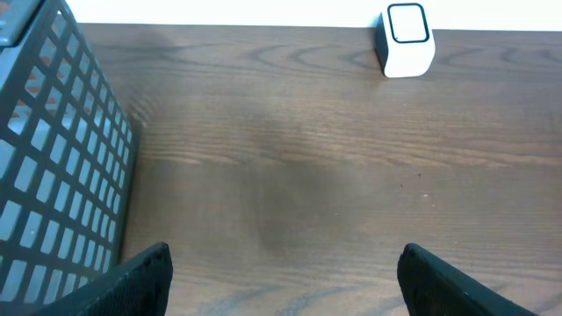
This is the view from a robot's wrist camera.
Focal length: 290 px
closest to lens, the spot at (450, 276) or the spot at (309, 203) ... The spot at (450, 276).
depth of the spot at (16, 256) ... 21 centimetres.
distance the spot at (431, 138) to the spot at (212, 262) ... 41 centimetres.
